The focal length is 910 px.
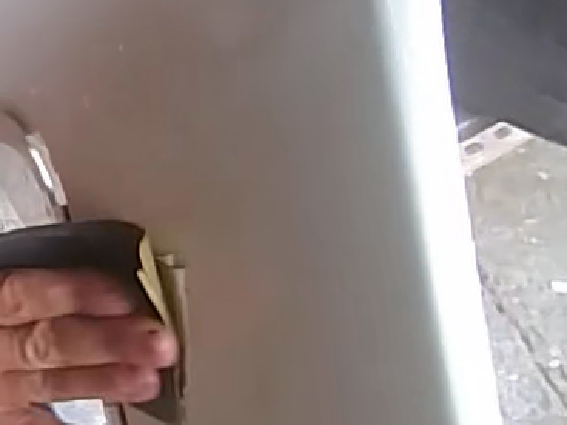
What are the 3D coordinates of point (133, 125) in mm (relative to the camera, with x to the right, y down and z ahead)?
(-53, -30, 315)

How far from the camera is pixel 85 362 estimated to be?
1.111 feet

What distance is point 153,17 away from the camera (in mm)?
299

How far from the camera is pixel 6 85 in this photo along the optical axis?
339 mm

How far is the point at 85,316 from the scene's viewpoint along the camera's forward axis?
33.6 centimetres

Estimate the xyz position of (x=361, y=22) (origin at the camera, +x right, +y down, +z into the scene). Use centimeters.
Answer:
(2.0, -5.5, 27.6)

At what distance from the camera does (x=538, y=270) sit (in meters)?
1.502

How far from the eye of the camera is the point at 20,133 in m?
0.366

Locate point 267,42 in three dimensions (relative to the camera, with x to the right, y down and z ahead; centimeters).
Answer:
(-0.7, -5.2, 28.6)

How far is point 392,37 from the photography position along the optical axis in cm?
27.6

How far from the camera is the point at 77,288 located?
0.336 meters

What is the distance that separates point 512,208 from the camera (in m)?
1.548
